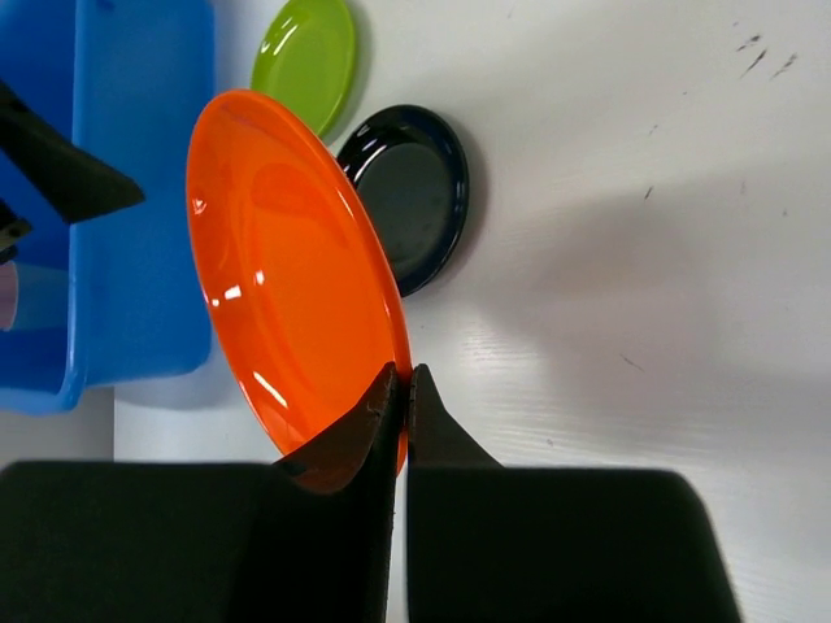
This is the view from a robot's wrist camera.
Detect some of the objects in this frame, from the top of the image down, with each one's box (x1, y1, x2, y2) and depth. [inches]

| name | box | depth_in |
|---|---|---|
| blue plastic bin | [0, 0, 214, 414] | 19.6 |
| green plate | [251, 0, 356, 136] | 18.9 |
| black plate | [338, 105, 469, 296] | 15.6 |
| cup | [0, 262, 69, 331] | 24.2 |

